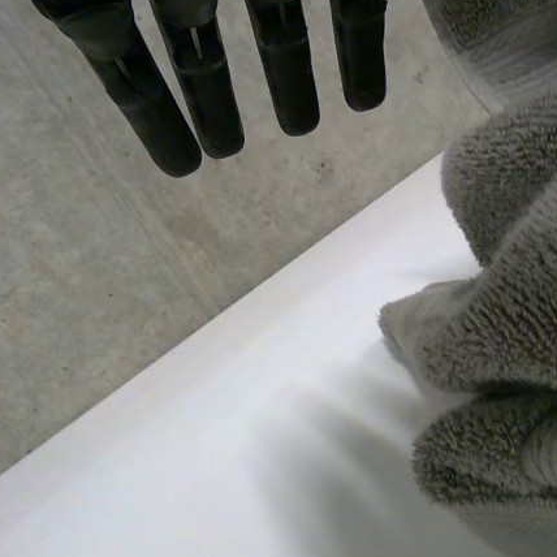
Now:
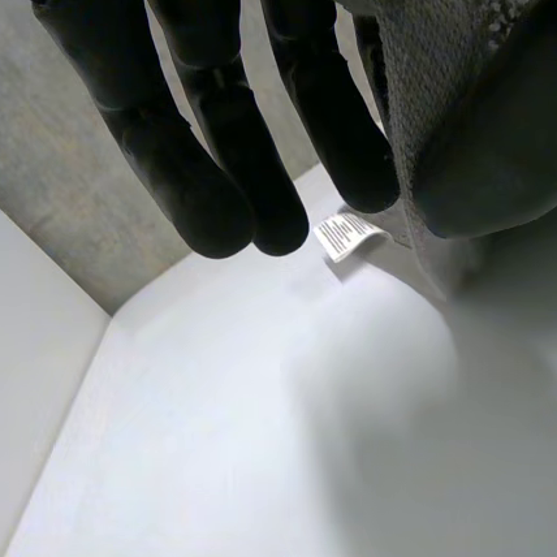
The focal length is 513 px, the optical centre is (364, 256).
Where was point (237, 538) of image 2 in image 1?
out of view
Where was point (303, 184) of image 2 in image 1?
out of view
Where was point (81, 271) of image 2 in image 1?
out of view
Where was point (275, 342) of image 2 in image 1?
out of view
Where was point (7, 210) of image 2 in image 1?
out of view
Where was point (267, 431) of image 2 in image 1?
out of view
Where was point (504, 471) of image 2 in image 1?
out of view
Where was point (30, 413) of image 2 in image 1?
out of view
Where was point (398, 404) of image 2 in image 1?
out of view
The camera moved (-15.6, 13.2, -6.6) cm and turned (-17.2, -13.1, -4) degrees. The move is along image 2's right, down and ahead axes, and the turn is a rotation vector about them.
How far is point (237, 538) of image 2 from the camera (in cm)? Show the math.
In image 1: out of view, so can't triangulate
Depth ≈ 21.1 cm
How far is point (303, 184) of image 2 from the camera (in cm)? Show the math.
In image 1: out of view, so can't triangulate
Depth ≈ 62.9 cm
